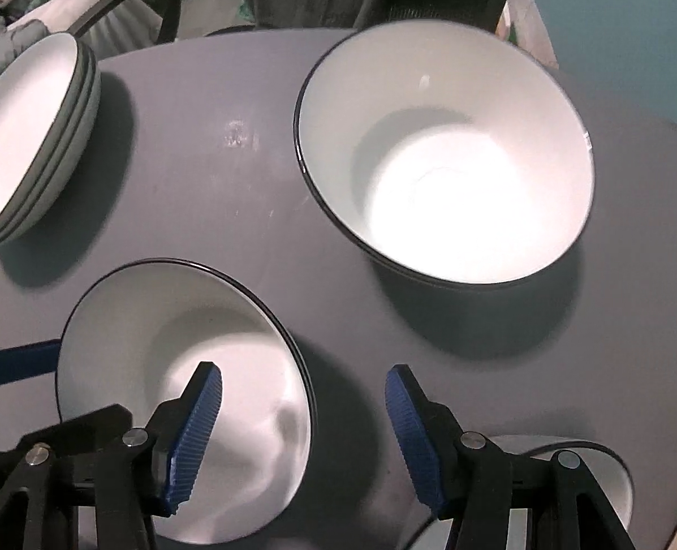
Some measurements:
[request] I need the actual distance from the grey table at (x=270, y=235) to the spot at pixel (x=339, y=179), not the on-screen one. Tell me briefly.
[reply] Looks like 5.2 cm.
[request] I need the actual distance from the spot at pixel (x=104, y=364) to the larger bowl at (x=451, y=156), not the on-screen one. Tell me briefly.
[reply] Looks like 17.8 cm.
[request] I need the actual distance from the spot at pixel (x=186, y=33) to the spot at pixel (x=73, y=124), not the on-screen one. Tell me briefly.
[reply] Looks like 120.4 cm.
